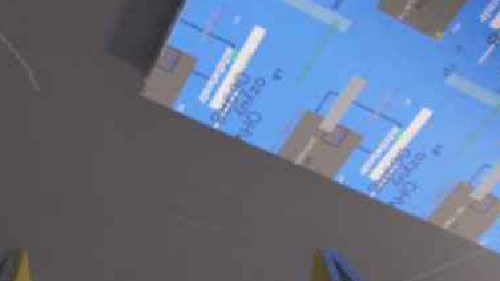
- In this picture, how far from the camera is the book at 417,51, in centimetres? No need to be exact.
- 20 cm.
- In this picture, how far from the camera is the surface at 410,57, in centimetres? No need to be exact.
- 20 cm.
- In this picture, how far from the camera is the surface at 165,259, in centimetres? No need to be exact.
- 26 cm.
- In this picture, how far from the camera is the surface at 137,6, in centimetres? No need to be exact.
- 20 cm.
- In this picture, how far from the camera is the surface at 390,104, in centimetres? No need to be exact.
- 21 cm.
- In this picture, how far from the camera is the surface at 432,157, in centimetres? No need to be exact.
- 22 cm.
